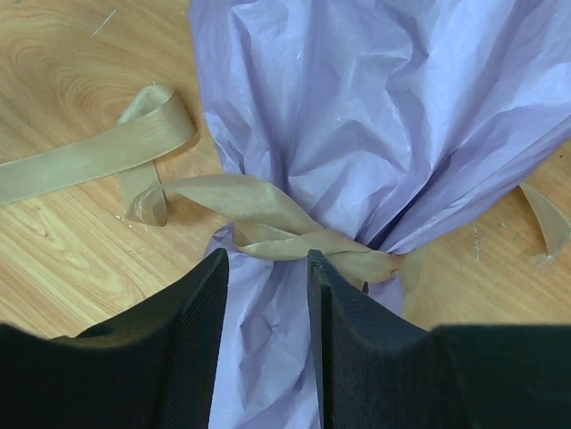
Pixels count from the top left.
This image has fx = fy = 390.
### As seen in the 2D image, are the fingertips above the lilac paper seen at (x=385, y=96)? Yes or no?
No.

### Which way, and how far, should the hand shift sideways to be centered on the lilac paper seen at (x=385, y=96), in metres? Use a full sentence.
The lateral move that lines the hand up with the lilac paper seen at (x=385, y=96) is 0.049 m right.

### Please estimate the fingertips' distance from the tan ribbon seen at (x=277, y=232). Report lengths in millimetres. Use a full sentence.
Right now, the tan ribbon seen at (x=277, y=232) is 22 mm from the gripper tips.

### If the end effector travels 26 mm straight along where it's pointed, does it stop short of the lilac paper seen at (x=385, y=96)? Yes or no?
Yes.

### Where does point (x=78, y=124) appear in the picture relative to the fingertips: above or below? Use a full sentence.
In the picture, point (x=78, y=124) is above the fingertips.

